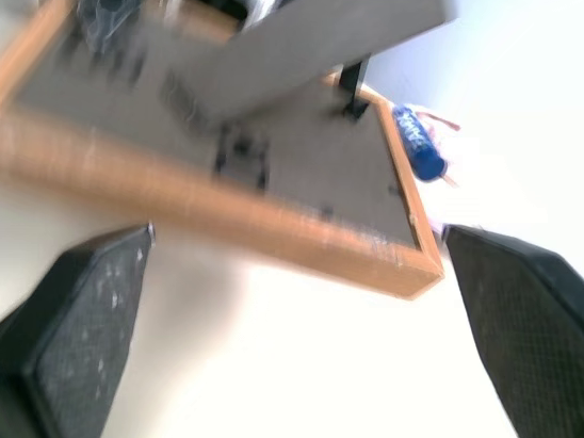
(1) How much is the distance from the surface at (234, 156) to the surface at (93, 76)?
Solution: 5.9 centimeters
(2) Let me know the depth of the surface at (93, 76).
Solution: 14.6 centimeters
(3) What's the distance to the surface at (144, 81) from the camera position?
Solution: 15.8 centimeters
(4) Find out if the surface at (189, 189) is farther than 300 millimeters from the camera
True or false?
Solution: False
